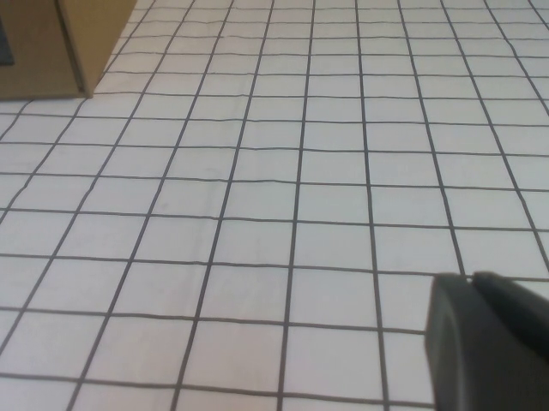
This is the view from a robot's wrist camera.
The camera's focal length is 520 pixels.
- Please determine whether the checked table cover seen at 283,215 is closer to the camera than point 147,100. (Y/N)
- Y
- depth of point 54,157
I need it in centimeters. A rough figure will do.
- 39 centimeters
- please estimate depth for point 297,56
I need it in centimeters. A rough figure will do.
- 49 centimeters
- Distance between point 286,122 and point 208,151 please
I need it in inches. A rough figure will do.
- 3 inches
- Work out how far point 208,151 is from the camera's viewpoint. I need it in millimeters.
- 386 millimeters
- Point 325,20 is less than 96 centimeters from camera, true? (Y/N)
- Y
